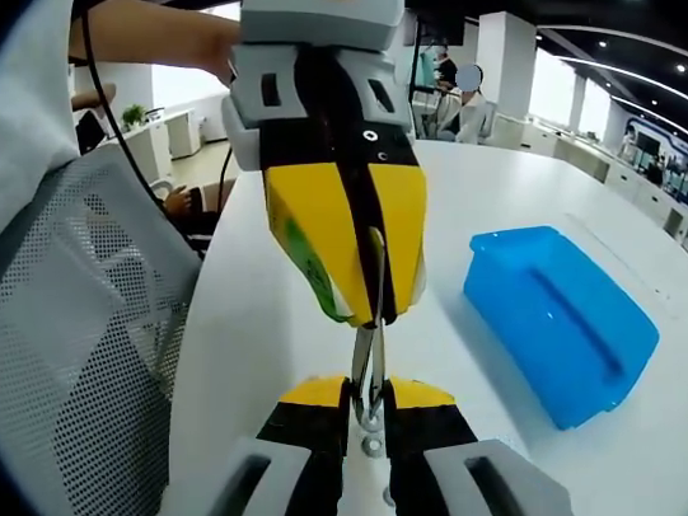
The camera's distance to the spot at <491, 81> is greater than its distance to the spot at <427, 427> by 2.941 m.
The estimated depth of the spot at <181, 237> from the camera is 0.242 m.
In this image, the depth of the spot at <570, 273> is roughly 0.193 m.
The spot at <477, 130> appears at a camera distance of 1.894 m.
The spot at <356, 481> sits 0.105 m from the camera.
